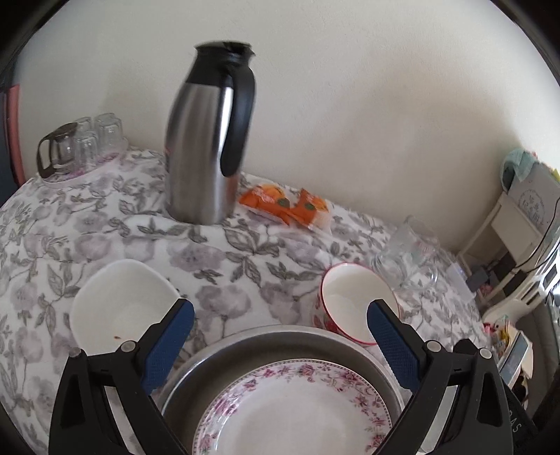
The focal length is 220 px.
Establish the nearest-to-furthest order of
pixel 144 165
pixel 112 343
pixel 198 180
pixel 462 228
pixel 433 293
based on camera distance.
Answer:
1. pixel 112 343
2. pixel 198 180
3. pixel 433 293
4. pixel 144 165
5. pixel 462 228

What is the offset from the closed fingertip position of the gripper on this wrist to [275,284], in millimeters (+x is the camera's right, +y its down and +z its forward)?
(-4, 24, 157)

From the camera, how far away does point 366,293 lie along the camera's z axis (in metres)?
0.275

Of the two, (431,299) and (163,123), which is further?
(163,123)

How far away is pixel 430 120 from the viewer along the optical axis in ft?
1.146

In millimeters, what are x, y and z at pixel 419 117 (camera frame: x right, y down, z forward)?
(320, -281, 353)

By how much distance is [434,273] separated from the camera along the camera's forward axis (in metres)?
0.416

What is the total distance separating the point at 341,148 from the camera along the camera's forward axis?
17.34 inches

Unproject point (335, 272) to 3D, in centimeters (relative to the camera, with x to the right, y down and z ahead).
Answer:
(6.9, 3.9, 25.7)

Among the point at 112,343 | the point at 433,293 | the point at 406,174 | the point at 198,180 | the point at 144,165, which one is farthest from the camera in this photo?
the point at 406,174

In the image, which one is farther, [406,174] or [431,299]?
[406,174]

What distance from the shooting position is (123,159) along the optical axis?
15.56 inches

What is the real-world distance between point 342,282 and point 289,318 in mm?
84

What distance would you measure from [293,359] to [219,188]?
244 millimetres

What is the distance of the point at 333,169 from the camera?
1.560 ft

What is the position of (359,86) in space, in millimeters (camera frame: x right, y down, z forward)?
(169, -321, 340)

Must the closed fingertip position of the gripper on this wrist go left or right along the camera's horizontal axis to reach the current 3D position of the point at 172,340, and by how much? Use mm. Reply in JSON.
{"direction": "left", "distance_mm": 46}

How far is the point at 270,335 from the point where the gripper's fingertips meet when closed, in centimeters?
6.6

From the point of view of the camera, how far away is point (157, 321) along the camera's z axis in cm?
19.9

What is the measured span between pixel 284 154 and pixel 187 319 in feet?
1.453

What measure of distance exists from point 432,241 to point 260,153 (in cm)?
40.2

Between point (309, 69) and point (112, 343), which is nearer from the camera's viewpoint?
point (112, 343)

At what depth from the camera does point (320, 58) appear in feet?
1.025

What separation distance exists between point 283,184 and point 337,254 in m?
0.243

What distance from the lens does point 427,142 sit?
38.6 cm

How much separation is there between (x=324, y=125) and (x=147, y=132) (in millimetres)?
448

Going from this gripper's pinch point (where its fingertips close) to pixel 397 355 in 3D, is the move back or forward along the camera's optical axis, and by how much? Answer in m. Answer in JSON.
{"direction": "back", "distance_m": 0.058}
